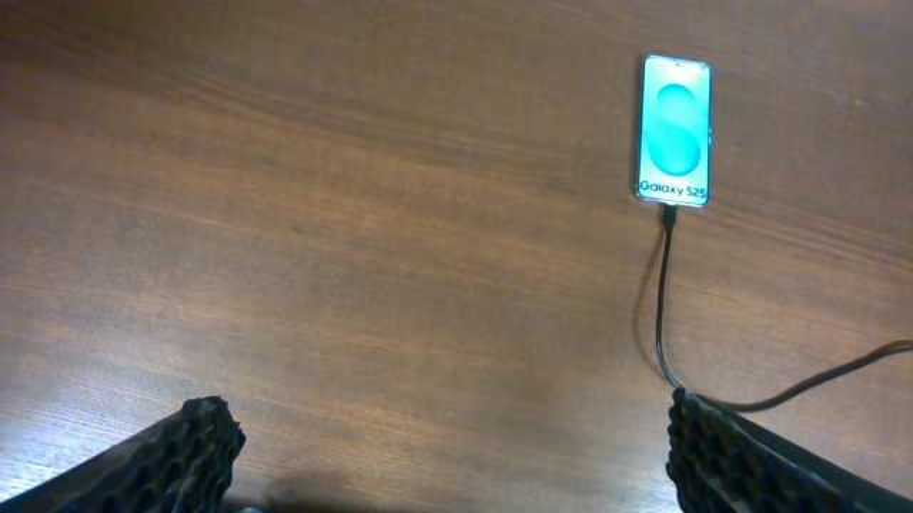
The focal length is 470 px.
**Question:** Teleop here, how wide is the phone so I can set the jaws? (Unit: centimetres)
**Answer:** 7.0 centimetres

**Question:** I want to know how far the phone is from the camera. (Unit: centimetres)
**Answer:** 43.7 centimetres

